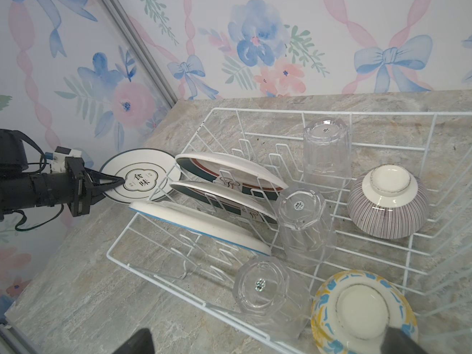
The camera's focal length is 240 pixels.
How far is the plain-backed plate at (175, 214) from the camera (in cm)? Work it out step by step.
True size ≈ 16.0 cm
Edges: (135, 201), (266, 244)
Apparent size = √((266 − 135)² + (244 − 201)²) = 138 px
Depth = focal length × true size ÷ apparent size = 240 × 16.0 ÷ 138 = 27.8 cm
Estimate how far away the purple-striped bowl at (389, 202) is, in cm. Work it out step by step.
True size ≈ 9.4 cm
Edges: (381, 237), (397, 166)
Apparent size = √((397 − 381)² + (237 − 166)²) = 73 px
Depth = focal length × true size ÷ apparent size = 240 × 9.4 ÷ 73 = 30.9 cm
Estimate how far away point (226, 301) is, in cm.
39.2
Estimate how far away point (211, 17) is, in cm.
59.5
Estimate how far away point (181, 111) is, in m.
0.801
